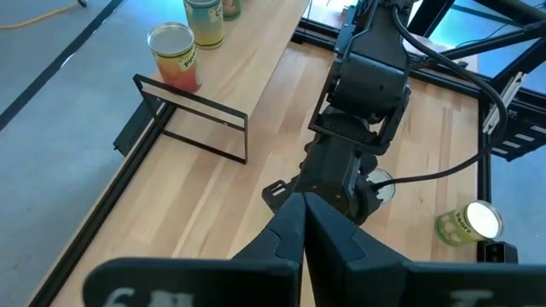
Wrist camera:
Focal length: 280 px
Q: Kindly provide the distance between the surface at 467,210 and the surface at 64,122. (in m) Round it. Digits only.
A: 1.86
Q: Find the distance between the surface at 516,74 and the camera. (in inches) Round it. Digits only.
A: 26
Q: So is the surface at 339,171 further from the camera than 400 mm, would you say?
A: no
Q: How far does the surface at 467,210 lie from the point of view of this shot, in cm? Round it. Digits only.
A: 49
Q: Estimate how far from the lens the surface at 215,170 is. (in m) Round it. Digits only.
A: 0.59
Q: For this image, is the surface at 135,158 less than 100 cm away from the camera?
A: yes
